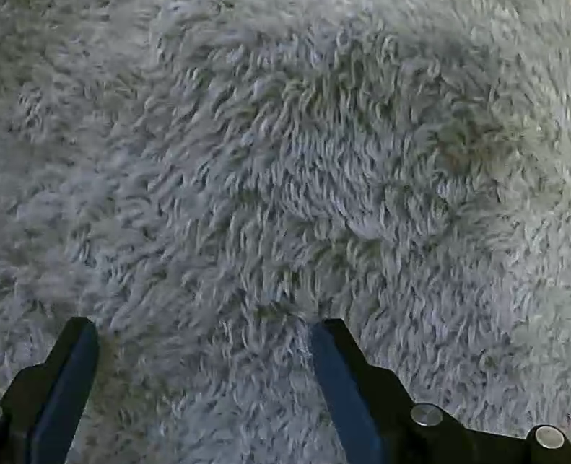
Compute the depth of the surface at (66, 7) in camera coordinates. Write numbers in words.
ten centimetres

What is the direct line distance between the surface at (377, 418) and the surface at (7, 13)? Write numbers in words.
thirteen centimetres

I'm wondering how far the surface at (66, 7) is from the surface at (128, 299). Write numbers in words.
eight centimetres

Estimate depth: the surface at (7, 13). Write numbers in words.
nine centimetres

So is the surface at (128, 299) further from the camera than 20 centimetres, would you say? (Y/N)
N

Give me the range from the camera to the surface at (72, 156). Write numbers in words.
ten centimetres

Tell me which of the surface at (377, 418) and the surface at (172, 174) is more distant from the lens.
the surface at (172, 174)

